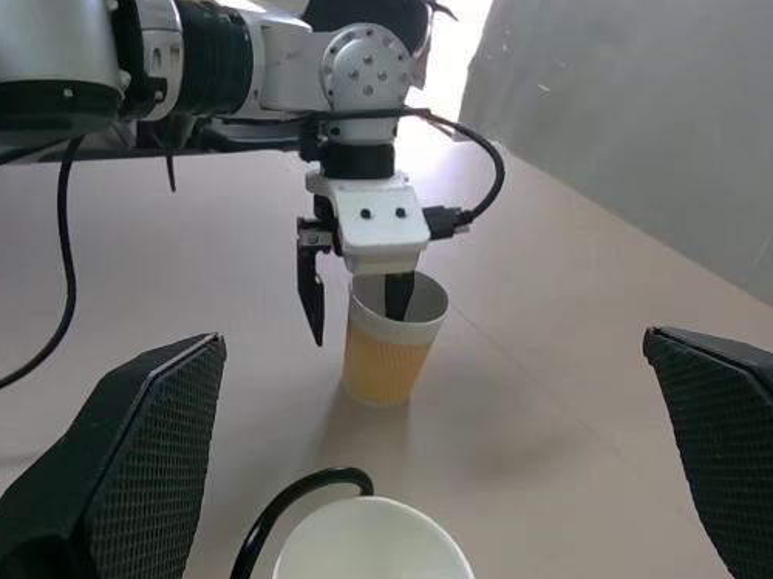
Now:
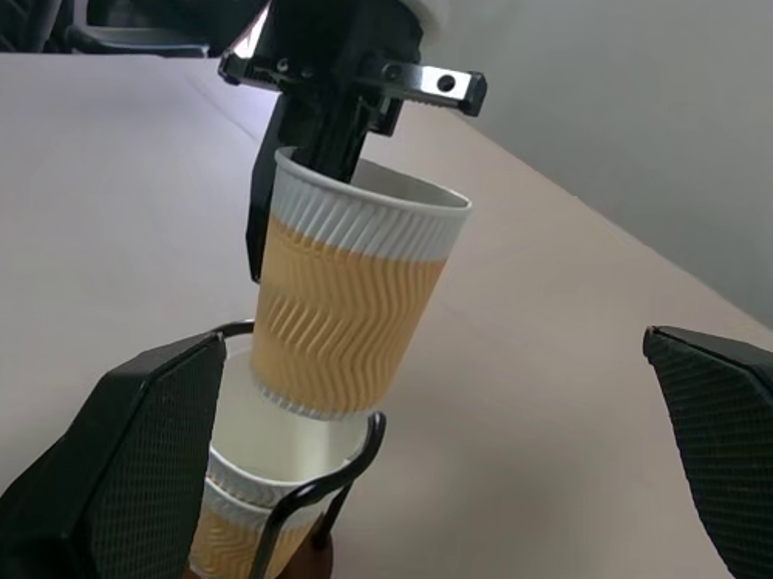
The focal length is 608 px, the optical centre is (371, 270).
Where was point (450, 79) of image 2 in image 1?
moved
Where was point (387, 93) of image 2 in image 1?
moved
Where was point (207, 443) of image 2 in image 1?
on the gripper
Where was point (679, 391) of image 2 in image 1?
on the gripper
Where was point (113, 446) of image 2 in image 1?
on the gripper
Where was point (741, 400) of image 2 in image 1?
on the gripper
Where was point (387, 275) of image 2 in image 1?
moved
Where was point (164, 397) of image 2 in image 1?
on the gripper
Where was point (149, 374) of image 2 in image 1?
on the gripper
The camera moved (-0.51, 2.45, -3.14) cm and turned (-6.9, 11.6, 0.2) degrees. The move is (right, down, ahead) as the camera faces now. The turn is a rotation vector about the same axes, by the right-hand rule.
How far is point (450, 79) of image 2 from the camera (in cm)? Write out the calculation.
Same point in image 1: it moved, so can't triangulate
Depth by eye ≈ 19.8 cm
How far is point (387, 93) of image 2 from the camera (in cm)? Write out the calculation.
Same point in image 1: it moved, so can't triangulate
Depth by eye ≈ 21.2 cm
